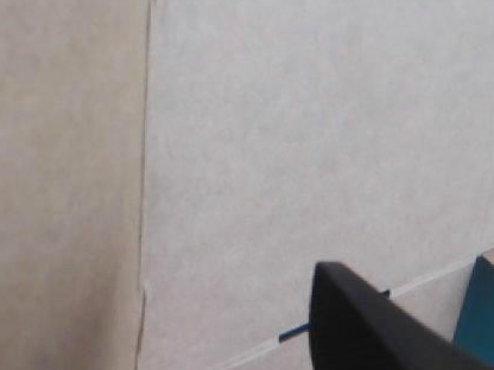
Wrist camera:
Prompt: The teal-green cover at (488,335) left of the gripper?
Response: No.

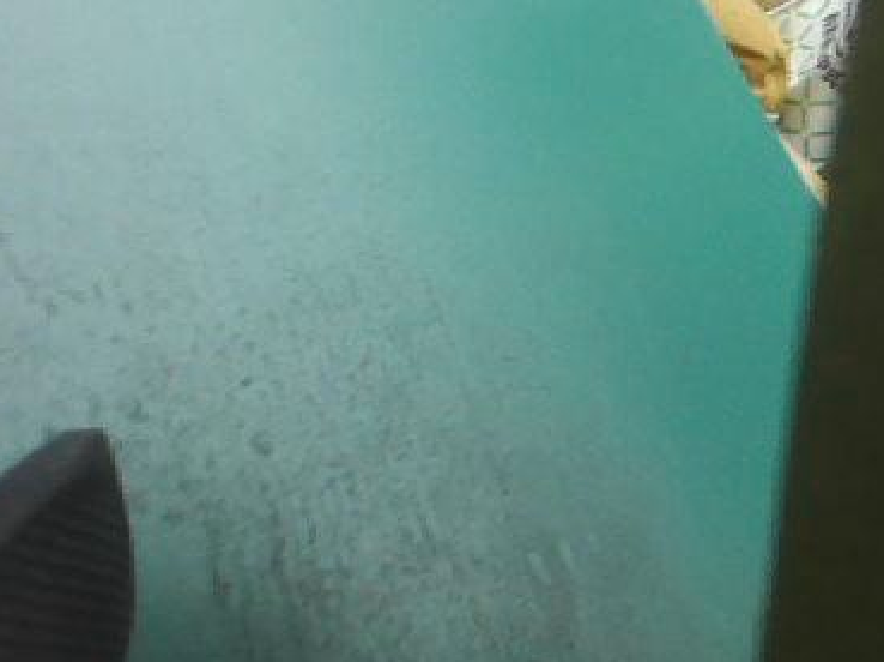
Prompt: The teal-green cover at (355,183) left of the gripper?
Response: Yes.

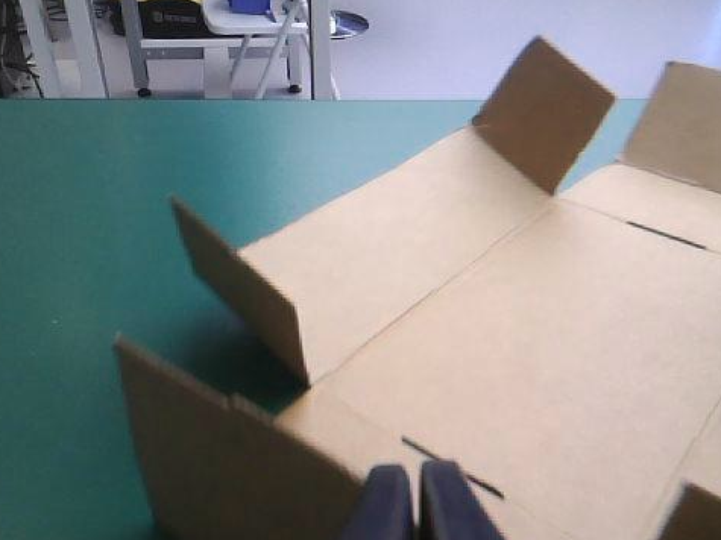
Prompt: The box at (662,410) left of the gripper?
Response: No.

